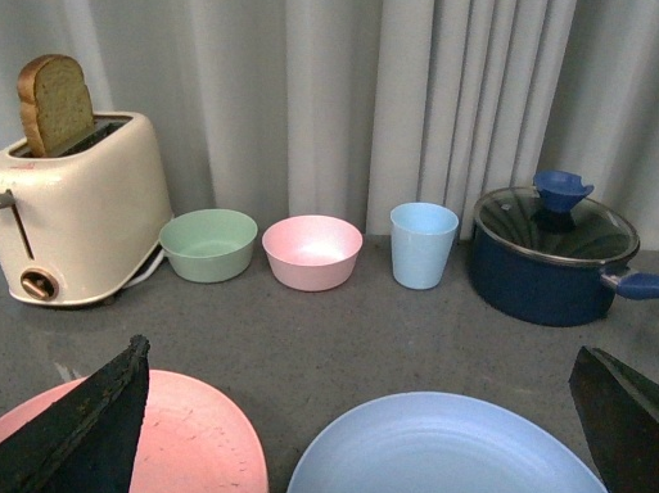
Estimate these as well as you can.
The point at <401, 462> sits 389 millimeters from the camera.
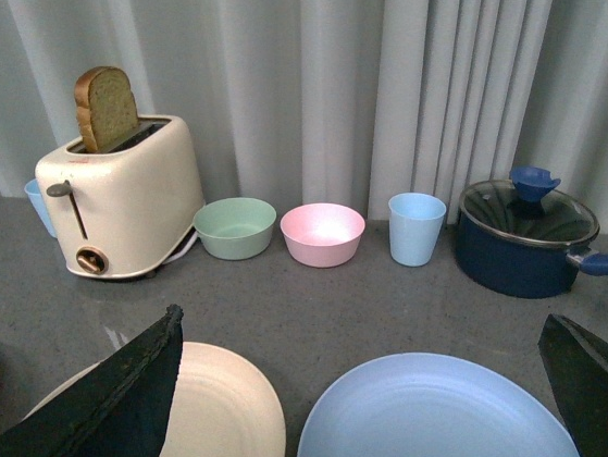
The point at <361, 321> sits 492 millimeters from the camera.
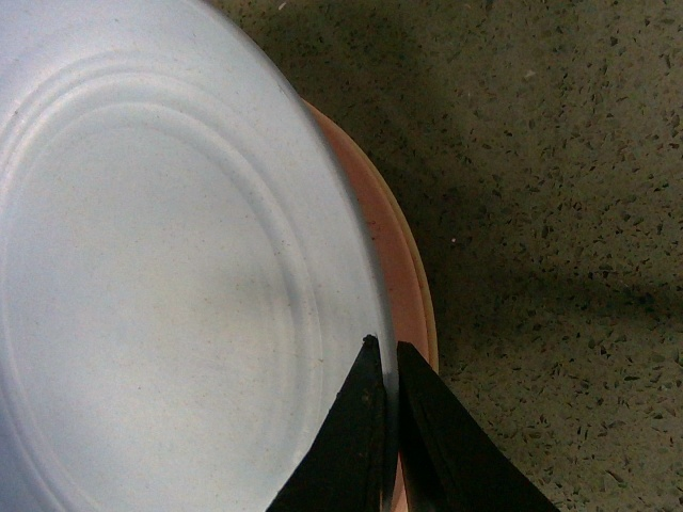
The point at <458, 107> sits 150 millimeters from the camera.
